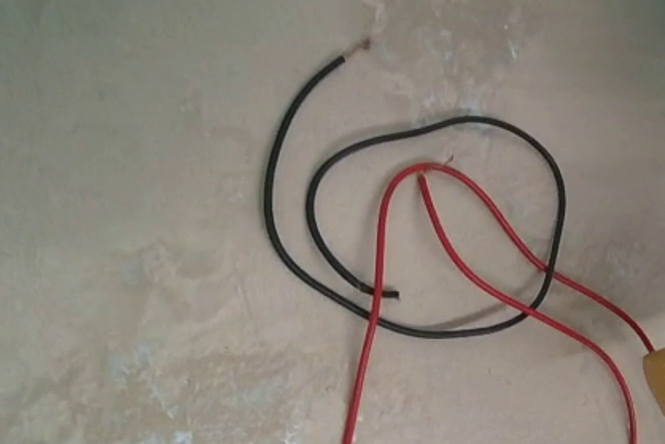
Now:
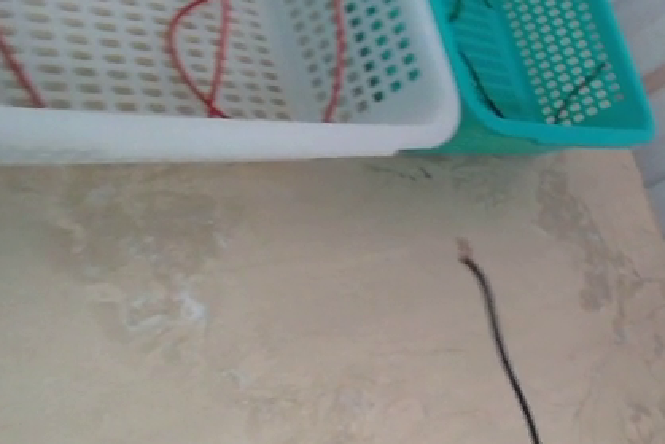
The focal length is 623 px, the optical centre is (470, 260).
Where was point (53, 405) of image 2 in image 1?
[342, 194]
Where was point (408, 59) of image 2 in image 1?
out of view
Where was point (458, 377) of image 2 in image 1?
out of view
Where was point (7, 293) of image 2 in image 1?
[311, 64]
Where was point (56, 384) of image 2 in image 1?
[347, 172]
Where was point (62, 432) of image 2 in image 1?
[349, 224]
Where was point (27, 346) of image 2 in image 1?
[325, 125]
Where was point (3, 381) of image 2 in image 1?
[302, 157]
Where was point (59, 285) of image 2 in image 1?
[358, 66]
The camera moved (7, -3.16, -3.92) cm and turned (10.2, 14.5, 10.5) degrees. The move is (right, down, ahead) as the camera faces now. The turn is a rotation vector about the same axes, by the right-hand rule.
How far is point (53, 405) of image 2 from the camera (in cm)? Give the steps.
In image 1: (342, 194)
Lens distortion: too large to triangulate
Estimated depth ≈ 26.9 cm
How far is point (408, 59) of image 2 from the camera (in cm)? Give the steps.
In image 1: out of view, so can't triangulate
Estimated depth ≈ 37.6 cm
